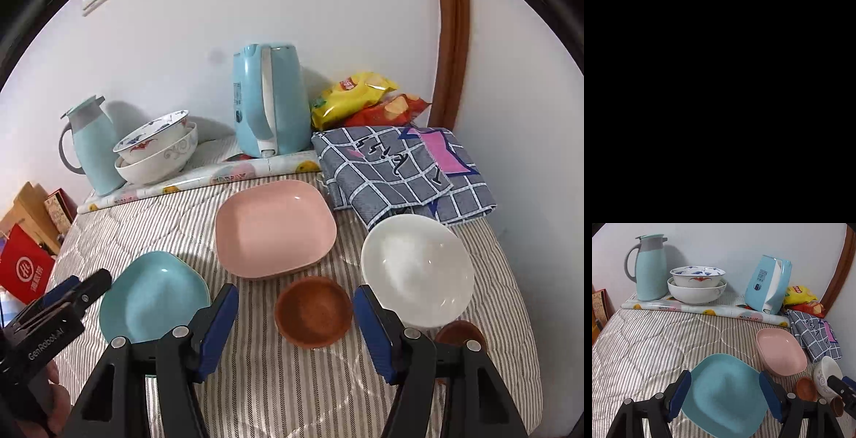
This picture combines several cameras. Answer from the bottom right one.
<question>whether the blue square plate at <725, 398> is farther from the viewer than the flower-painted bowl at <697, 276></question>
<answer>No</answer>
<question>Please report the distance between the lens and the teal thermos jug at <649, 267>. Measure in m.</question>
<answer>0.284</answer>
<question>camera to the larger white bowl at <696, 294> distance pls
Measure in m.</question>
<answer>0.301</answer>
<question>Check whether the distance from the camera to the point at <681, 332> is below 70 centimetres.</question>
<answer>Yes</answer>
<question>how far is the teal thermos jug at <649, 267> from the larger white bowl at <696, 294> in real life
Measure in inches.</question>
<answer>7.8</answer>
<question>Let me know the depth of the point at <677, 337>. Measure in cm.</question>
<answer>27.2</answer>
